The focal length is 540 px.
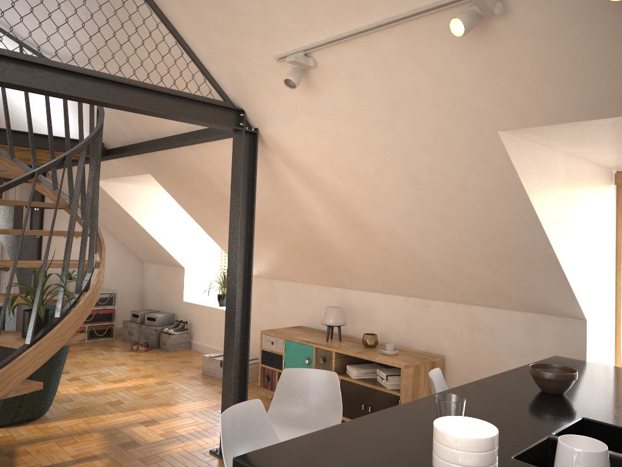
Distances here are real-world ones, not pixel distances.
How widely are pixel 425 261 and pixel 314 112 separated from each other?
5.07 ft

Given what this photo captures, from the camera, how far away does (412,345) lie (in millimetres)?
4787

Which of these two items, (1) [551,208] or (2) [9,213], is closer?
(1) [551,208]

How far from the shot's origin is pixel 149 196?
7.25 meters

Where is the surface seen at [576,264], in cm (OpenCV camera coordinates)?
(180, 37, 364)

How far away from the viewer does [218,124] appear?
148 inches

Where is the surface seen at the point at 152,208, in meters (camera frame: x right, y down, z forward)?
(-2.14, -0.02, 7.28)

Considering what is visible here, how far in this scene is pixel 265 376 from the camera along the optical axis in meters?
5.31

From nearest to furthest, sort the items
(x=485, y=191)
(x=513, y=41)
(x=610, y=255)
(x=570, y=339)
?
(x=513, y=41) < (x=485, y=191) < (x=570, y=339) < (x=610, y=255)

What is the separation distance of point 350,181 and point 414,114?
0.95 meters

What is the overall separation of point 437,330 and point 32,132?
3960 mm

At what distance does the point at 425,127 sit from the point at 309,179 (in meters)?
1.27

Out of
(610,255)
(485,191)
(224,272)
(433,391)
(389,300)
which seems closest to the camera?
(433,391)

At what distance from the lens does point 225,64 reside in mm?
3622

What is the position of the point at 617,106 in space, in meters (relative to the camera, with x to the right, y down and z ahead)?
(1.38, -0.47, 2.42)

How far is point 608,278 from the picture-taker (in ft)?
13.4

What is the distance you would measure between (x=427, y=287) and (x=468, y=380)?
2.66ft

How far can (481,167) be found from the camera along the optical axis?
3147 millimetres

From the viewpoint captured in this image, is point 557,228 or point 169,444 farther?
point 169,444

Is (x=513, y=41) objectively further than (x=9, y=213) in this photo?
No

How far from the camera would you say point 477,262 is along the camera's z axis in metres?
3.90

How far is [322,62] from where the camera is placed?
10.3 ft

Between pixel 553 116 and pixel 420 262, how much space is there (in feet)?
6.25
